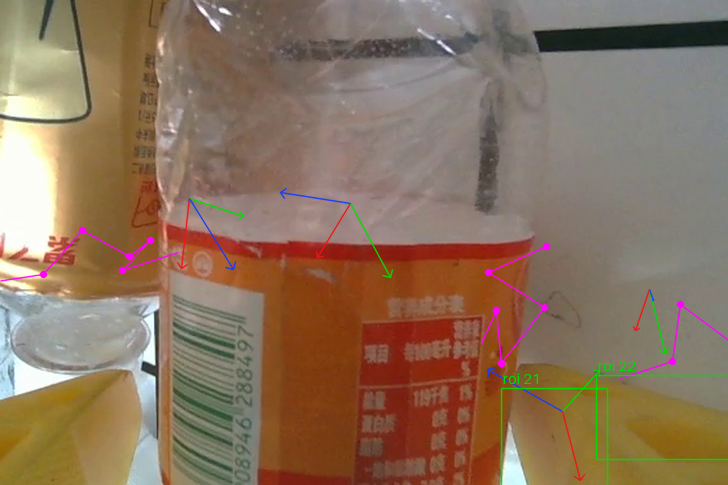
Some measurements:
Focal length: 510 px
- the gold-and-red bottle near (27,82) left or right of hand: left
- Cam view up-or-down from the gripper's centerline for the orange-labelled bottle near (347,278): up
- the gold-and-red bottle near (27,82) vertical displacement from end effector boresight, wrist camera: 5cm up
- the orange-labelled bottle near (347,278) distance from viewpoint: 6cm
